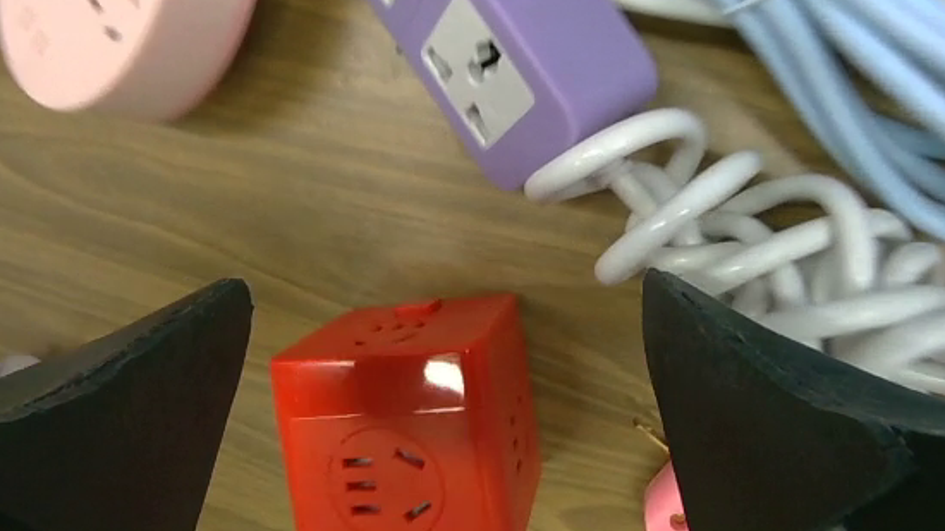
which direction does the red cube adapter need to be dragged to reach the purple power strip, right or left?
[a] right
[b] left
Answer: [a] right
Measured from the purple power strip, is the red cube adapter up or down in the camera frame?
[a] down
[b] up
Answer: [a] down
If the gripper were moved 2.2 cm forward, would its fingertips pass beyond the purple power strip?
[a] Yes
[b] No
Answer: [b] No
